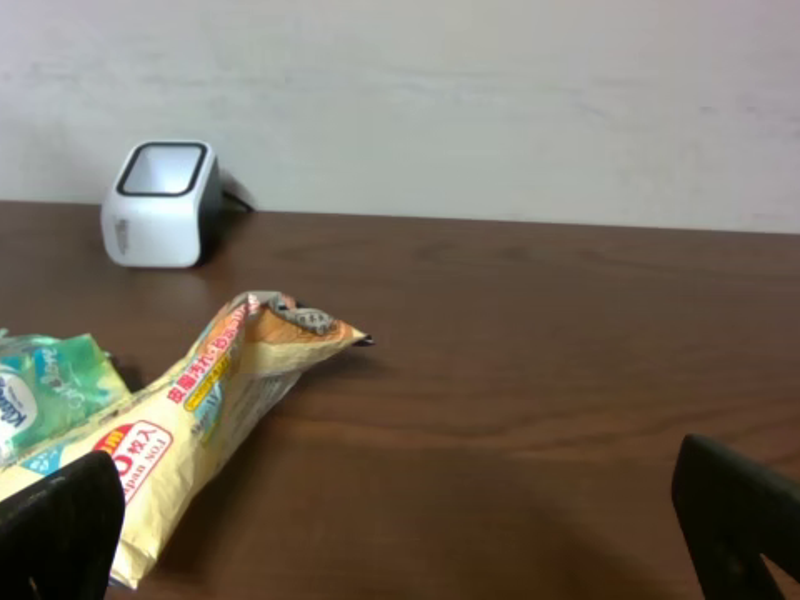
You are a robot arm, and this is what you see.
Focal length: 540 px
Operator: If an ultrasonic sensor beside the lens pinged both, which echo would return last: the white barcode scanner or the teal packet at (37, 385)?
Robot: The white barcode scanner.
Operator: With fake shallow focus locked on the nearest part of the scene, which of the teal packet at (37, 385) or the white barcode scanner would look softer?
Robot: The white barcode scanner.
